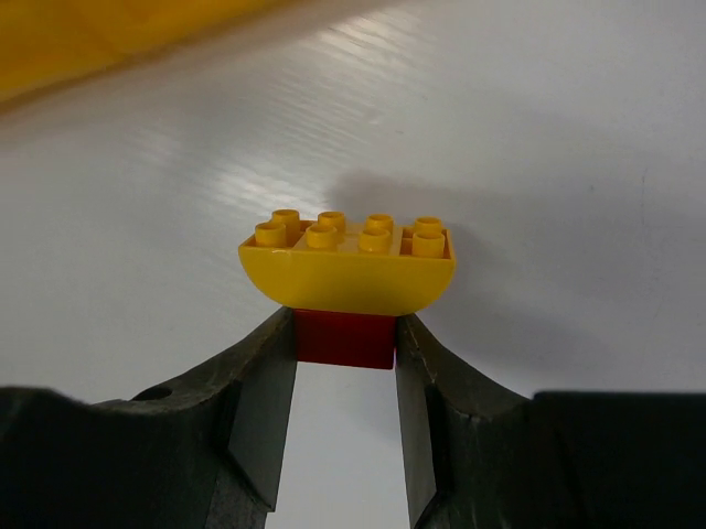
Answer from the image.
the spot at [306, 338] camera depth: 14.0 centimeters
the spot at [413, 40] camera depth: 16.0 centimeters
Distance (the spot at [306, 338], the spot at [23, 77]): 14.0 centimeters
camera range to the spot at [7, 244]: 22.3 centimeters
the spot at [671, 190] distance to camera: 15.8 centimeters
